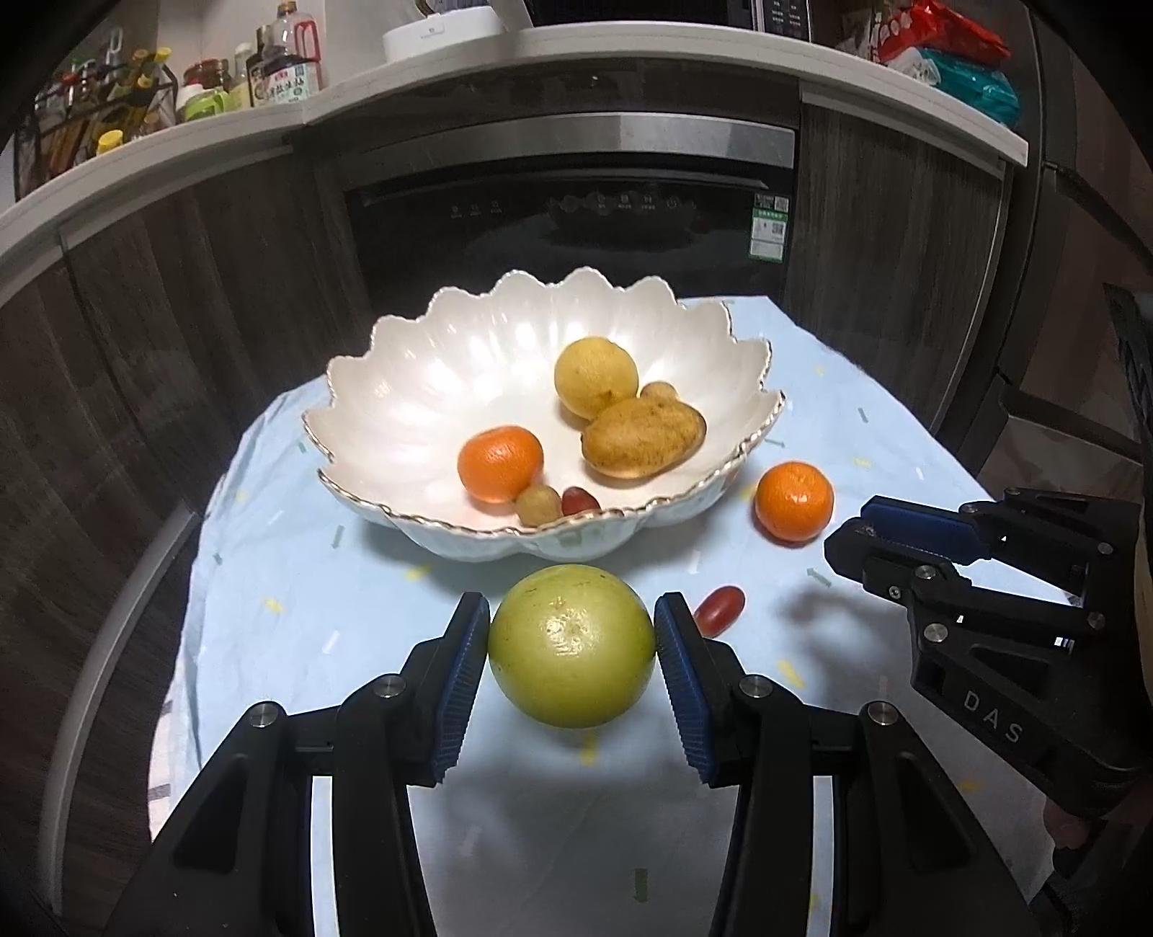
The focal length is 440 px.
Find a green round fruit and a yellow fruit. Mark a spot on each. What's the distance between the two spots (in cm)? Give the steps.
Green round fruit: pixel (572, 645), depth ≈ 9.9 cm
Yellow fruit: pixel (596, 378), depth ≈ 25.8 cm
Offset in the image plane ≈ 10.4 cm
Depth offset = 25.8 - 9.9 = 15.9 cm
Total distance = sqrt(offset in the image plane^2 + depth offset^2) = sqrt(10.4^2 + 15.9^2) = 19.0 cm
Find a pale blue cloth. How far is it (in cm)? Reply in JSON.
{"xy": [303, 613], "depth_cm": 20.2}
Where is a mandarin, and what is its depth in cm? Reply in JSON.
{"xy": [500, 463], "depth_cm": 22.3}
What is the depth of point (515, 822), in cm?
13.5
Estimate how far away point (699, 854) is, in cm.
12.0
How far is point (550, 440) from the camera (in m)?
0.288
